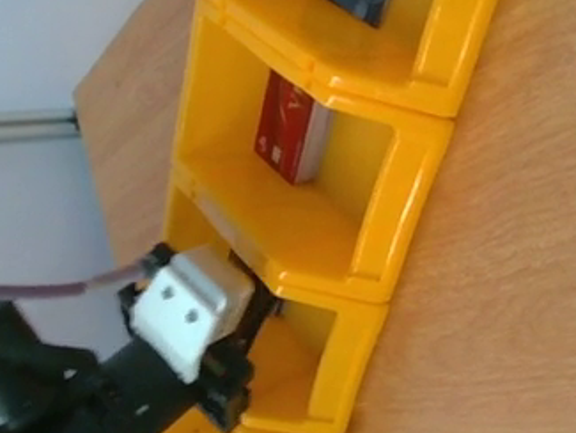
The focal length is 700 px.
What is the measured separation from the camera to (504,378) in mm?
379

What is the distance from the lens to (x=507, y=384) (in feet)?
1.24

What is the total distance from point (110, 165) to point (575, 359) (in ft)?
1.88

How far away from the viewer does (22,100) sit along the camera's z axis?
82.9 cm

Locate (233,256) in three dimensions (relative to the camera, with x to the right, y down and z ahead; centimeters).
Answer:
(-4.2, 3.1, 54.8)

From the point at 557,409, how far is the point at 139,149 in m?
0.50

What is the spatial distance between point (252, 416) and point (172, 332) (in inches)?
4.21

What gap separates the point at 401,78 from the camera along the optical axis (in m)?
0.34

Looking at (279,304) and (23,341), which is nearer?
(23,341)

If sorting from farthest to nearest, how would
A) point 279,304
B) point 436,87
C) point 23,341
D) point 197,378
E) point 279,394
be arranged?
1. point 279,304
2. point 279,394
3. point 197,378
4. point 23,341
5. point 436,87

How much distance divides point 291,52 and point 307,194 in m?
0.13

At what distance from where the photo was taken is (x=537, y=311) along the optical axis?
354 mm

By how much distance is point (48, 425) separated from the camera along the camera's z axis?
15.26 inches

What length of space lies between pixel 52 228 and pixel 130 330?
1.482 ft

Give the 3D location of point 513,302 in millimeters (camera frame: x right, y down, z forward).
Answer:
(122, 47, 366)

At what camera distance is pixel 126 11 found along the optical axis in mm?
681

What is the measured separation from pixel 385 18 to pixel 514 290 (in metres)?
0.17

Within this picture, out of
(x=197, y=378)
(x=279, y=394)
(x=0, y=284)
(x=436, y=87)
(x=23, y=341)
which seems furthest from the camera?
(x=0, y=284)

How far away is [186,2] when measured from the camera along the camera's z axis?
0.60m

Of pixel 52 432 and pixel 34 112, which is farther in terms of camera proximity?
pixel 34 112

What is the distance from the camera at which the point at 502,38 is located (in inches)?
13.70

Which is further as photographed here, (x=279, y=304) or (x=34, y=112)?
(x=34, y=112)

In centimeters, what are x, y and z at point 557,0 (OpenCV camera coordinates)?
(12.7, -10.2, 32.0)
